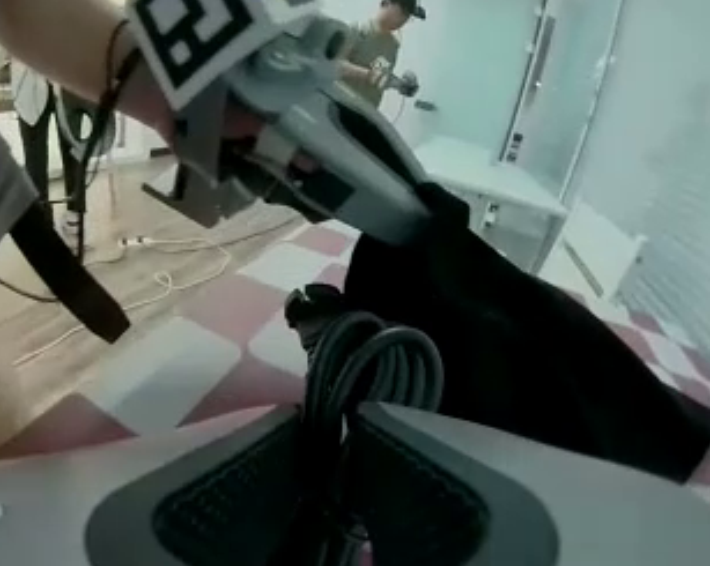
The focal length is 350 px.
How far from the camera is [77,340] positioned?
3.691 ft

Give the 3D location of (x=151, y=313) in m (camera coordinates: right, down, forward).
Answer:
(-0.880, 0.149, 1.380)

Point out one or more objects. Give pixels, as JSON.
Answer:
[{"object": "bag", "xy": [549, 338]}]

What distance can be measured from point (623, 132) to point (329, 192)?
3.458 ft

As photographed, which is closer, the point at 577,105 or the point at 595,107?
the point at 595,107

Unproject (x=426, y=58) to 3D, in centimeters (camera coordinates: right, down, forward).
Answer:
(65.9, -195.9, 265.3)

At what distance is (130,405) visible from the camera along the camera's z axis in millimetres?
174

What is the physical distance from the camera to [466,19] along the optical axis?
2416 mm

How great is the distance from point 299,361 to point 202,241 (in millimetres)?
1946

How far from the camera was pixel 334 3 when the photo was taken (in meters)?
2.639

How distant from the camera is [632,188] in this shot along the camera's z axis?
70.8cm

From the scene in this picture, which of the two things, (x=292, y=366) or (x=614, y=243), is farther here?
(x=614, y=243)

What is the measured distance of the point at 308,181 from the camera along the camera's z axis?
0.152 metres

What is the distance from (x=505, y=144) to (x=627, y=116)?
209.0 cm

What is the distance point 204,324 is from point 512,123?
9.952ft

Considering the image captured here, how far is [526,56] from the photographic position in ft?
7.843

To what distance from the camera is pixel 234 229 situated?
216.3cm

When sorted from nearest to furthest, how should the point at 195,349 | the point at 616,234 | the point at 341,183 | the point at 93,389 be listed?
1. the point at 341,183
2. the point at 93,389
3. the point at 195,349
4. the point at 616,234
